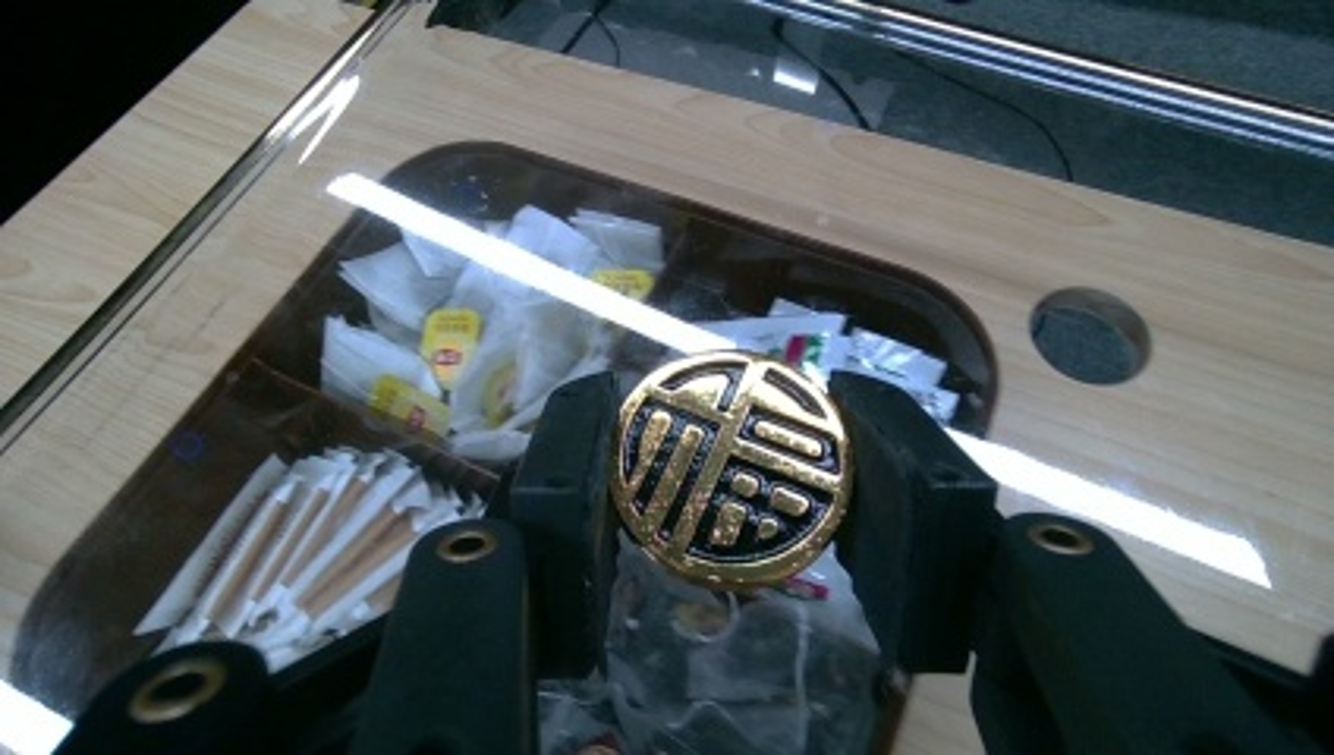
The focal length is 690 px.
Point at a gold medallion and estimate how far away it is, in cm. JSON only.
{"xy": [734, 454], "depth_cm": 8.9}
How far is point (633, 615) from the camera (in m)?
0.207
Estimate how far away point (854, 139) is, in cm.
36.2
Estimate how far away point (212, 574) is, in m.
0.238
